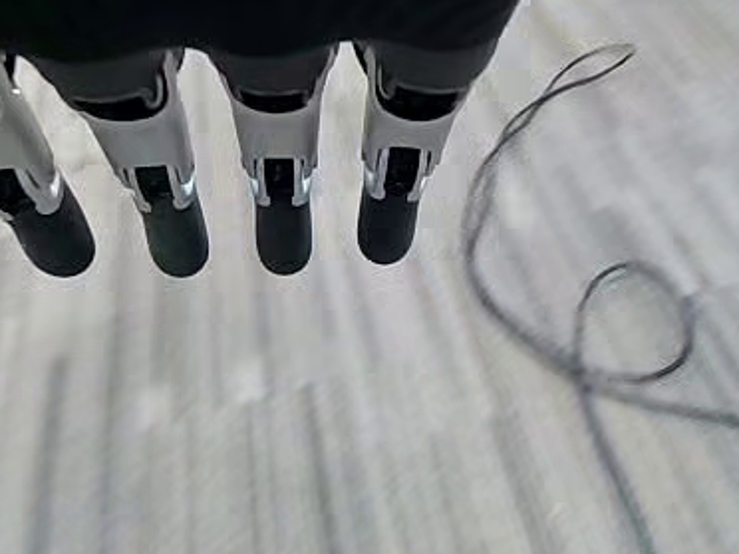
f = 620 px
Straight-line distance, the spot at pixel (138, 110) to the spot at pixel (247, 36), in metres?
I get 0.048 metres.

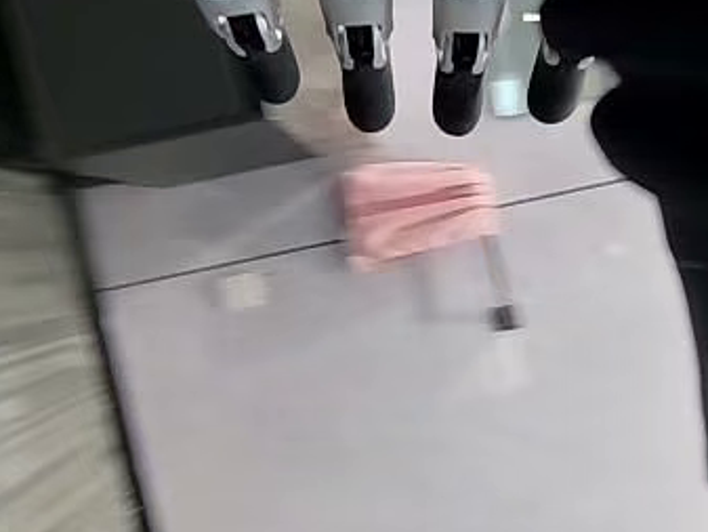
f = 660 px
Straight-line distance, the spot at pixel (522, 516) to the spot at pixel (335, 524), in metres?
I get 0.391 metres.

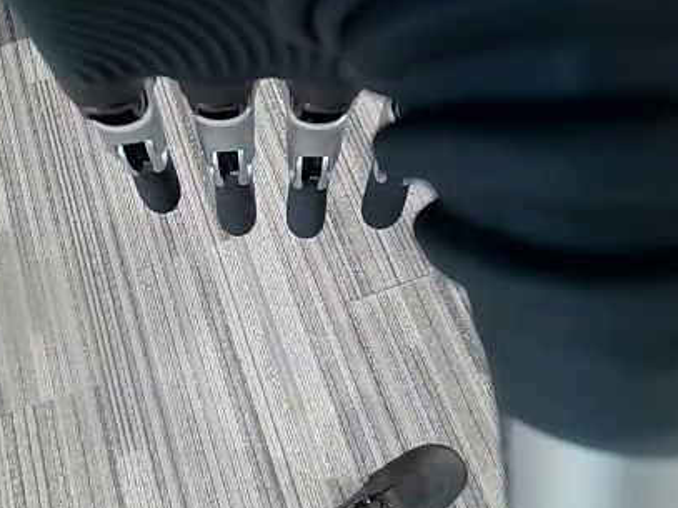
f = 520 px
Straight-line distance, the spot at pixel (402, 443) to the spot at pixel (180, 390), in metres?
I get 0.273 metres.

